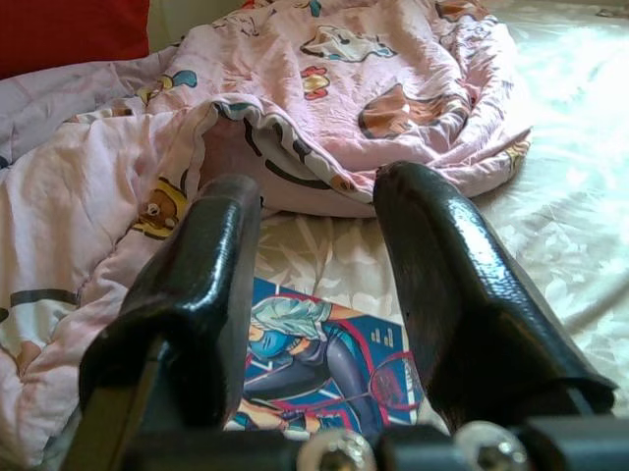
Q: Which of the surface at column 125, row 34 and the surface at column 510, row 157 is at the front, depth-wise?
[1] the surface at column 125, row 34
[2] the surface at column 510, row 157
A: [2]
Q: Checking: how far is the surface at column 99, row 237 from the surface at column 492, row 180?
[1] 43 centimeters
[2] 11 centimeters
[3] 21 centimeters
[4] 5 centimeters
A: [1]
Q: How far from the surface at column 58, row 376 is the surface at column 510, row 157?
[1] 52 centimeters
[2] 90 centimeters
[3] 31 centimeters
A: [1]
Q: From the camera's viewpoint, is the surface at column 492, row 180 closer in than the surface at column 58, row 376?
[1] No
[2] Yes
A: [1]
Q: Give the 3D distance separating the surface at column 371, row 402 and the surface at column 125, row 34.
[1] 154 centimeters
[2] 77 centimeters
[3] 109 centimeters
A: [2]
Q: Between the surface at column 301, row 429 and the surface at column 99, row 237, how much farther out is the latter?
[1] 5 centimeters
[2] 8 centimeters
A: [2]
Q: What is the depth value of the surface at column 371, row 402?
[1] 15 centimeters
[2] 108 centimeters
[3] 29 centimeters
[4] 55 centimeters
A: [3]
